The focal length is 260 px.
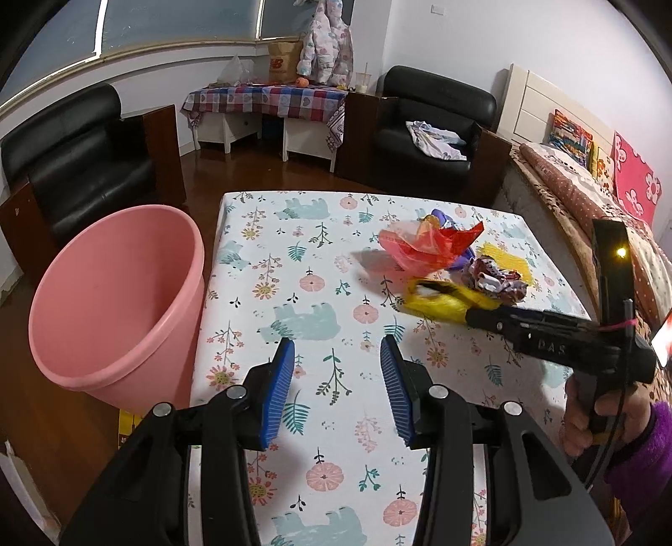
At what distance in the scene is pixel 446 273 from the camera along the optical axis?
10.81 inches

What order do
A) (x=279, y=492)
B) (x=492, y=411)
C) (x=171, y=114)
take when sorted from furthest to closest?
(x=171, y=114) > (x=279, y=492) > (x=492, y=411)

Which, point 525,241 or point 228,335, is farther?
point 525,241

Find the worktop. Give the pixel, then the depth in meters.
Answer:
[319,269], 0.253 meters

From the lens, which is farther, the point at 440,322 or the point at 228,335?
the point at 440,322

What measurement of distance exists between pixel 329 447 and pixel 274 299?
130mm

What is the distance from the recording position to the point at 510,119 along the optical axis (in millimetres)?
1218

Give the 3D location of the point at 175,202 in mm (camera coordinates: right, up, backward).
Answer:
(-790, 362, -1045)

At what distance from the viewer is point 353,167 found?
138.7cm

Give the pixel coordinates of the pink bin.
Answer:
(114, 302)

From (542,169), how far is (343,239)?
103.8cm

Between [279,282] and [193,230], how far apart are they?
0.314ft

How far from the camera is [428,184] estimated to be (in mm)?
1231

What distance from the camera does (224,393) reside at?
0.075 meters

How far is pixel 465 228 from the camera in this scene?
1.147 feet

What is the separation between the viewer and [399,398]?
8.3cm

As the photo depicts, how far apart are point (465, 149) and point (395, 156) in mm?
454

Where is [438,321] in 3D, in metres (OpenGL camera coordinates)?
(0.095, -0.041, -0.228)

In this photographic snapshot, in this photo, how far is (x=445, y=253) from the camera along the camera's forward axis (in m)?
0.241
